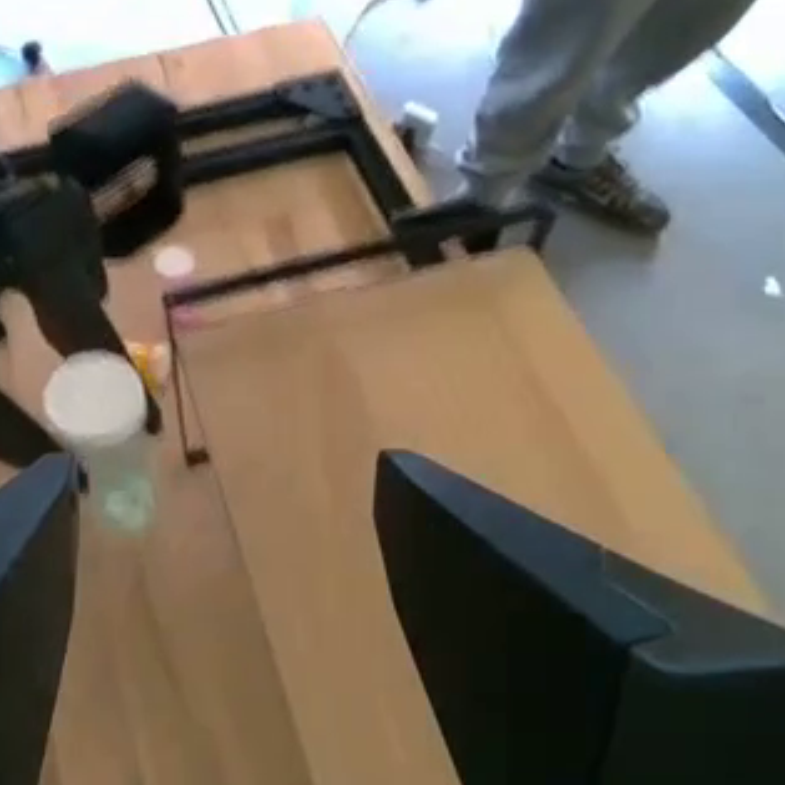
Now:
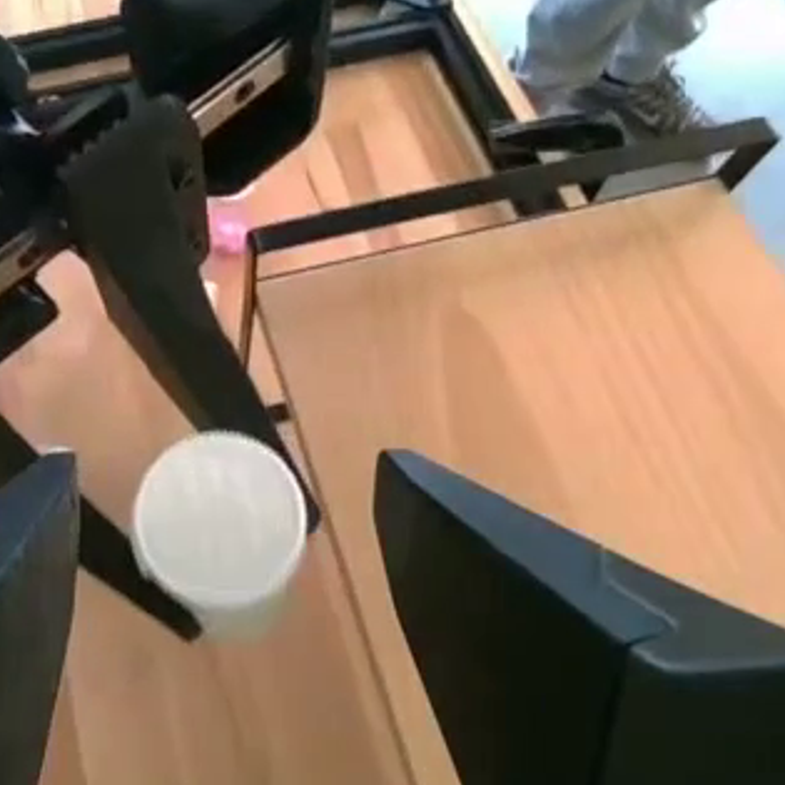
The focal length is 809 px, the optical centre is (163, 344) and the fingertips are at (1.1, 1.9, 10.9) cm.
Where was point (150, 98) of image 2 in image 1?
[64, 187]
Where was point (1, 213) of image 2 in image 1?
out of view
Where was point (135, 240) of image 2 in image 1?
[55, 278]
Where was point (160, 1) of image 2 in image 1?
[72, 137]
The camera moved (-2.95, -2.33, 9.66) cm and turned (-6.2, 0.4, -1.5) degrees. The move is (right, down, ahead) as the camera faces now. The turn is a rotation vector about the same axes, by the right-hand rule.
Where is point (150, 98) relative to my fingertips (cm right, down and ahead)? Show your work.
In image 1: (64, 187)
Lens distortion: small
Without the rotation = (64, 187) rotated by (6.2, -0.4, 1.5) degrees = (61, 91)
Parallax in x = 61 - 150 = -89 px
Pixels from centre = 61 - 163 = -102 px
Depth = (focal length * move right - pixels from centre * move ahead) / parallax = (809 * (-2.95) - (-102) * 9.66) / (-89) = (-2386.55 - (-985.32)) / (-89) = -1401.23 / (-89) = 15.7 cm
Right of the camera = (x - centre x) * depth / focal length = (150 - 163) * 15.7 / 809 = -0.3 cm
Down from the camera = (y - centre y) * depth / focal length = (98 - 344) * 15.7 / 809 = -4.8 cm
From the fingertips = (right, down, depth) - fingertips = (-0.3, -4.8, 15.7) - (1.1, 1.9, 10.9) = (-1.4, -6.7, 4.8) cm
Would closing now pinch that exact spot? no
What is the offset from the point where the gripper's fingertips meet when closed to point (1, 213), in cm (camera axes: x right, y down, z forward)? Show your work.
In image 1: out of view, so can't triangulate
Depth ~ 15.4 cm
Right of the camera = (x - centre x) * depth / focal length = (1 - 163) * 15.4 / 809 = -3.1 cm
Down from the camera = (y - centre y) * depth / focal length = (213 - 344) * 15.4 / 809 = -2.5 cm
From the fingertips = (right, down, depth) - fingertips = (-3.1, -2.5, 15.4) - (1.1, 1.9, 10.9) = (-4.2, -4.4, 4.5) cm
Would closing now pinch that exact spot? no
